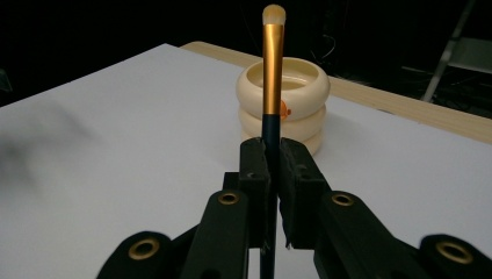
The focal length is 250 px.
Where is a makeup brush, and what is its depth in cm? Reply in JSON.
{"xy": [274, 13], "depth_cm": 8.0}
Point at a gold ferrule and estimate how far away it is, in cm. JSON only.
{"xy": [272, 29], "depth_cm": 8.2}
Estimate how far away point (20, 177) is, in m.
0.329
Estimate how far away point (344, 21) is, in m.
1.607
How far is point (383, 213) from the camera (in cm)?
24.2
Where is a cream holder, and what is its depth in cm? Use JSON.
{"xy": [299, 120], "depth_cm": 25.9}
